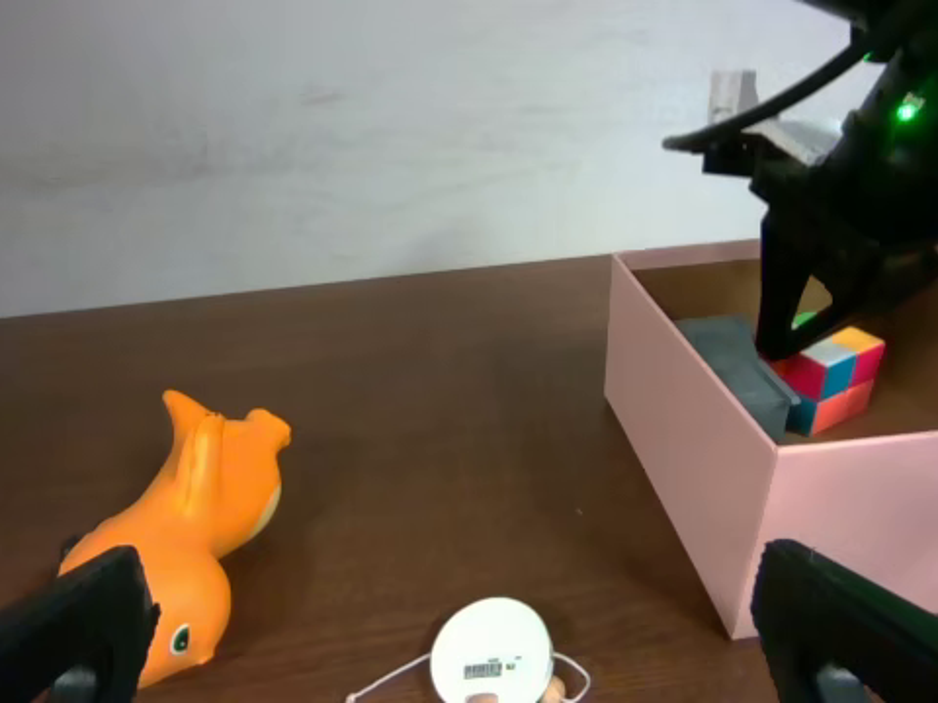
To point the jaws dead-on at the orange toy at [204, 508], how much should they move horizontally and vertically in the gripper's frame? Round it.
11cm to the left; 11cm down
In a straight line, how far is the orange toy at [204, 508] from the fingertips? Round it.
approximately 22cm
